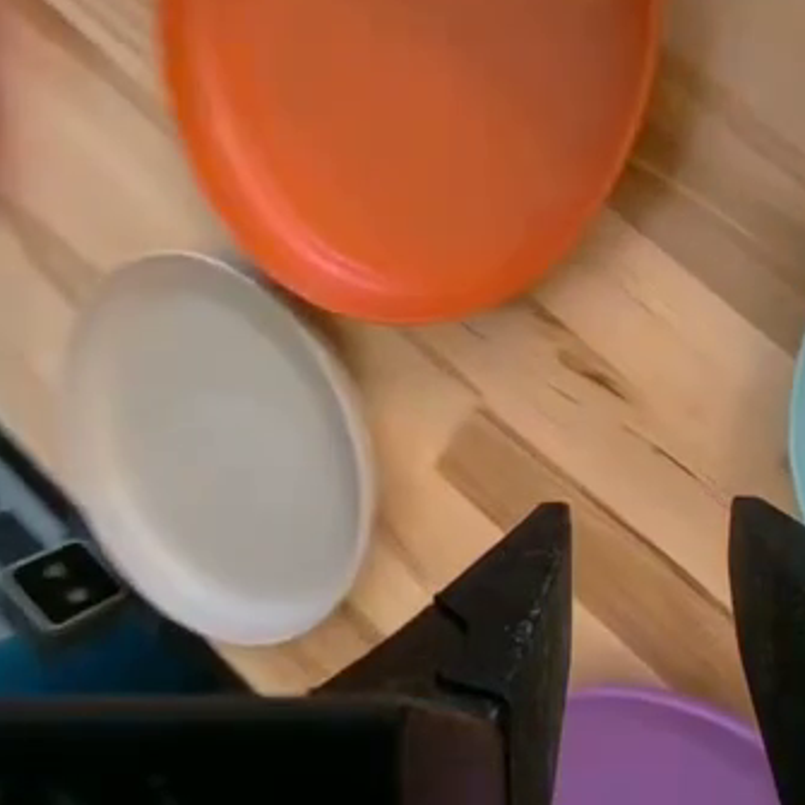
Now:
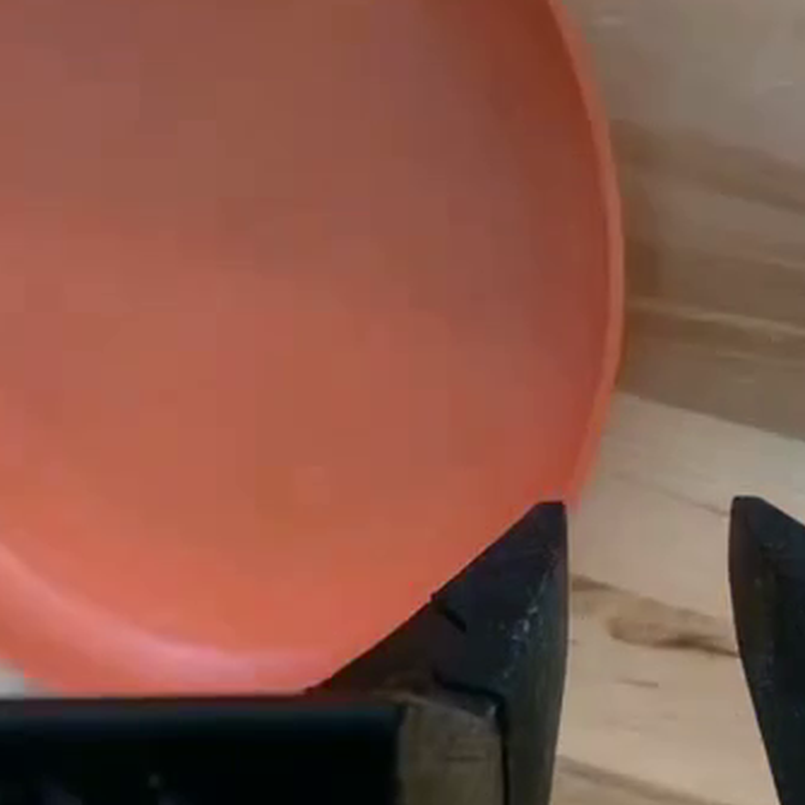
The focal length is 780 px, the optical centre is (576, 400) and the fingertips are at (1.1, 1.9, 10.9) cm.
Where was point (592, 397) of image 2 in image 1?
[588, 202]
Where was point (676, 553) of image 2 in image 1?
[611, 324]
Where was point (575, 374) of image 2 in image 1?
[584, 183]
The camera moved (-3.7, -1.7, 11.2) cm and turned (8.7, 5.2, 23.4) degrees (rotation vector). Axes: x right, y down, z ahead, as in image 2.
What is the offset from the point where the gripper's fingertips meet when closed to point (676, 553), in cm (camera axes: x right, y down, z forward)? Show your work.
In image 1: (611, 324)
Lens distortion: small
Corrected for the turn = (611, 324) rotated by (-8.7, -5.2, -23.4) degrees = (533, 446)
Parallax in x = 533 - 676 = -143 px
Pixels from centre = 533 - 576 = -43 px
Depth = (focal length · move right - pixels from centre · move ahead) / parallax = (780 · (-3.7) - (-43) · 11.2) / (-143) = (-2886 - (-481.6)) / (-143) = -2404.4 / (-143) = 16.8 cm
Right of the camera = (x - centre x) · depth / focal length = (676 - 576) · 16.8 / 780 = 2.2 cm
Down from the camera = (y - centre y) · depth / focal length = (553 - 400) · 16.8 / 780 = 3.3 cm
From the fingertips = (right, down, depth) - fingertips = (2.2, 3.3, 16.8) - (1.1, 1.9, 10.9) = (1.1, 1.4, 5.9) cm
Between the fingers? no
